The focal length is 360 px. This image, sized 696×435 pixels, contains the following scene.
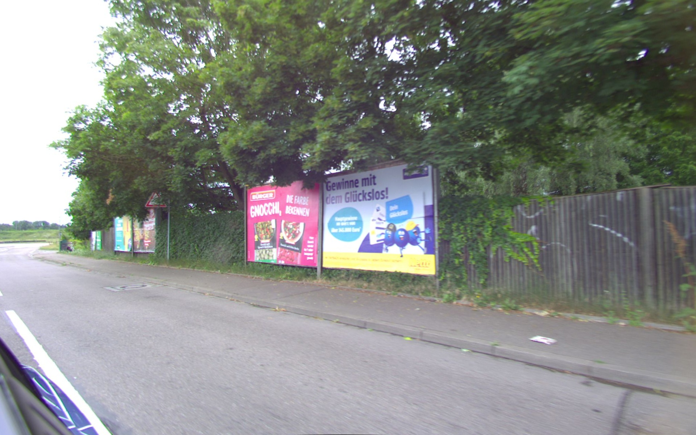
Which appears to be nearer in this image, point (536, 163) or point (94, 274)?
point (536, 163)

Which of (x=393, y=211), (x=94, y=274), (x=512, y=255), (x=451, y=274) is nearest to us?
(x=512, y=255)

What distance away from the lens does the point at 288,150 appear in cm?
798

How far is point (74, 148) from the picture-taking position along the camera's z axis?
1321cm

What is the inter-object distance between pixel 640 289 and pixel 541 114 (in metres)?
2.94

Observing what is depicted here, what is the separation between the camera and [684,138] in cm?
2366

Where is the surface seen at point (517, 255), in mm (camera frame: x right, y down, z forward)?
(3315, 711, 6842)

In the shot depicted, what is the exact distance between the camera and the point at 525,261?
6.74m

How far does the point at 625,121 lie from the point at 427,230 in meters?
4.36

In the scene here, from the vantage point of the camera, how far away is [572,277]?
20.2 feet

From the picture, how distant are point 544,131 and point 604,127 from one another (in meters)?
1.24

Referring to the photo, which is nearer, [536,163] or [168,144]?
[536,163]

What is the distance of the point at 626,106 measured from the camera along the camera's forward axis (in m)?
7.03

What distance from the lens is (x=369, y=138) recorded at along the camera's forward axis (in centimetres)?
701

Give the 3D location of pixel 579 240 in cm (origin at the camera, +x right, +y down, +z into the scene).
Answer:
(407, 40, 620)

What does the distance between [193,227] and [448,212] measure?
1187 cm

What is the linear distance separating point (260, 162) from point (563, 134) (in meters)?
6.90

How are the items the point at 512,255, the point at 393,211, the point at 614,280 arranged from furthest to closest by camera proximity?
the point at 393,211, the point at 512,255, the point at 614,280

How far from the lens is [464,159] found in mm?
6092

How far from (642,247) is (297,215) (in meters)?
8.19

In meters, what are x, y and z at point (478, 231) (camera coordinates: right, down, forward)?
(2.75, 0.29, 7.31)

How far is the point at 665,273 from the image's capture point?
5.36 meters

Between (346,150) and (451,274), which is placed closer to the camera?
(346,150)
